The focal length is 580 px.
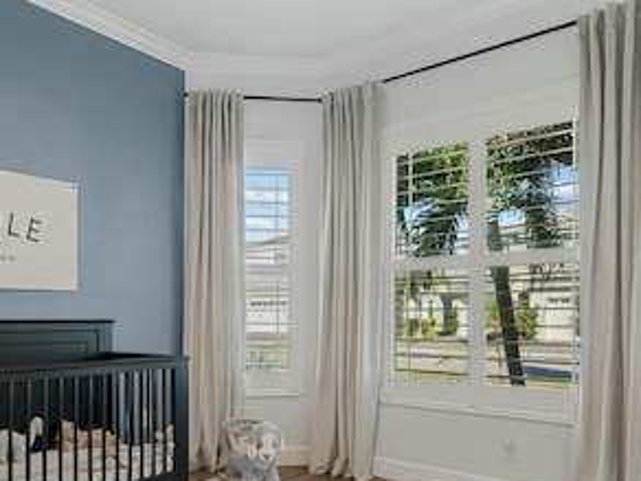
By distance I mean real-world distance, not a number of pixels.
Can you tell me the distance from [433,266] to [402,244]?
0.84 feet

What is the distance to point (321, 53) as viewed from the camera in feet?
13.0

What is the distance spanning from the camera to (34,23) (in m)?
3.00

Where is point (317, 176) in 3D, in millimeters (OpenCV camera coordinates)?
(-54, -405, 4000)

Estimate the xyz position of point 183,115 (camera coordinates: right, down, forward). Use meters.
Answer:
(-0.93, -0.81, 3.85)

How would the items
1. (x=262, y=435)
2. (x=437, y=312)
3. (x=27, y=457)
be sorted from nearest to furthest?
1. (x=27, y=457)
2. (x=262, y=435)
3. (x=437, y=312)

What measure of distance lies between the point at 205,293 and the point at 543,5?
7.96 ft

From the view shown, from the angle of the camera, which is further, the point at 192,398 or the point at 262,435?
the point at 192,398

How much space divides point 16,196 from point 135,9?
50.1 inches

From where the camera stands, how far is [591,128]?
9.83ft

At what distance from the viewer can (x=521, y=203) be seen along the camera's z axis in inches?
131

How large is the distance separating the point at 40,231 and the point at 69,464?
1220mm

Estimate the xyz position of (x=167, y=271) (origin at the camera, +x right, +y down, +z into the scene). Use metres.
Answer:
(-1.00, 0.21, 3.65)

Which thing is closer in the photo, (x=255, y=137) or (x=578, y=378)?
(x=578, y=378)

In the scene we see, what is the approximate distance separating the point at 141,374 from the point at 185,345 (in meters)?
0.99

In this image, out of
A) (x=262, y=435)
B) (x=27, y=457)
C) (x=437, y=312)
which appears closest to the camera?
(x=27, y=457)

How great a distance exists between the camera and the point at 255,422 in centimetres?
300

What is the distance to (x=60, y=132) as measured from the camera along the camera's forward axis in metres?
3.06

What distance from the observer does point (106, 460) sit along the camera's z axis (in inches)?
92.8

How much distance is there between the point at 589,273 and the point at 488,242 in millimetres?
594

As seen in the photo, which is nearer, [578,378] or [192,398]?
[578,378]

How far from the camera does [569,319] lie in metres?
3.09

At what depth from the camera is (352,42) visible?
3835 mm
